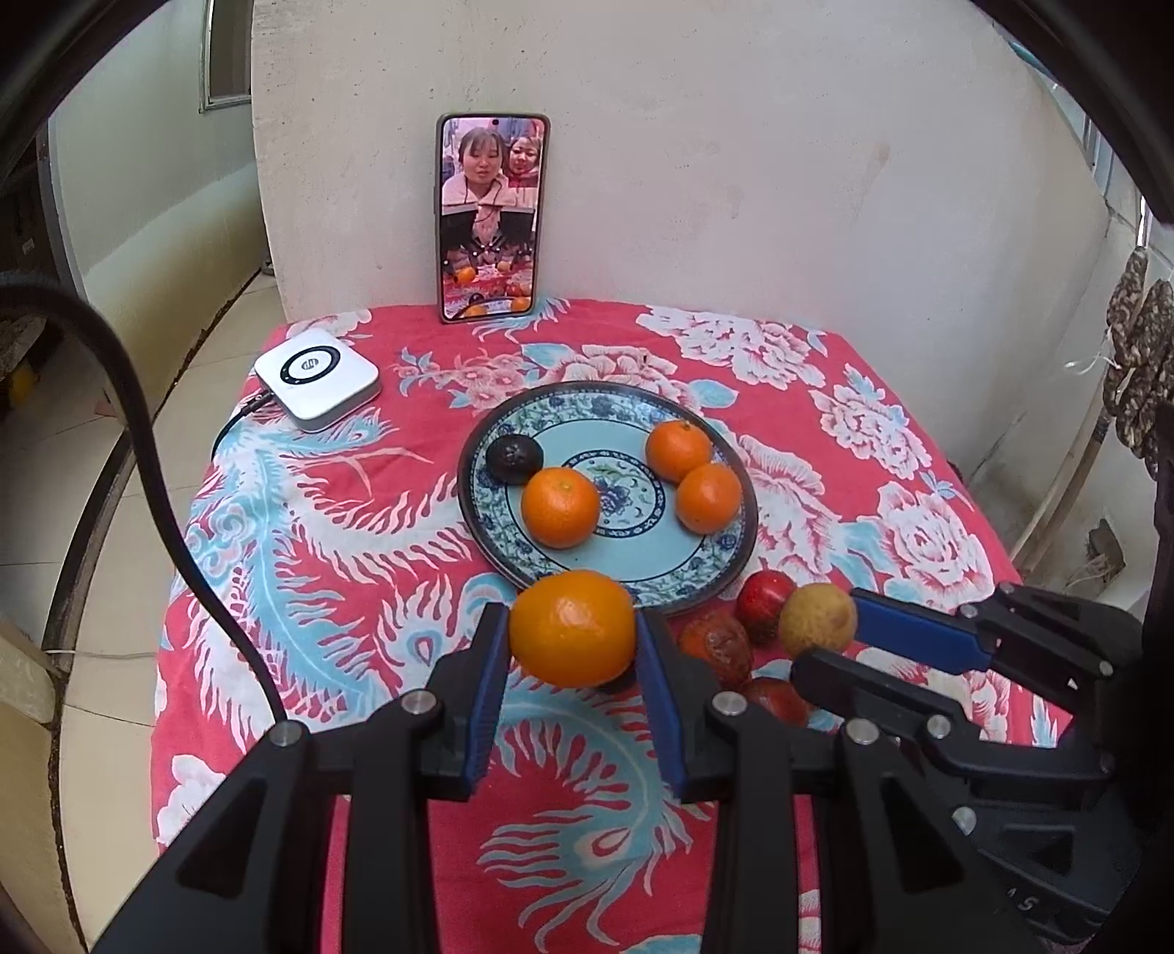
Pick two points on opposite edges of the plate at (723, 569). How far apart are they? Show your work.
Real size ≈ 15.0 cm
Opposite edges: (459, 468), (758, 519)
Size in the image = √((758 - 459)² + (519 - 468)²) = 303 px
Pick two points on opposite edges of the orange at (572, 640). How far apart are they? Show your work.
Real size ≈ 3.1 cm
Opposite edges: (572, 571), (572, 687)
Size in the image = 687 - 571 = 116 px
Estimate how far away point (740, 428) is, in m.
0.278
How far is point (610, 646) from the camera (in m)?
0.110
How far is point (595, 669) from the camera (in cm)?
11.0
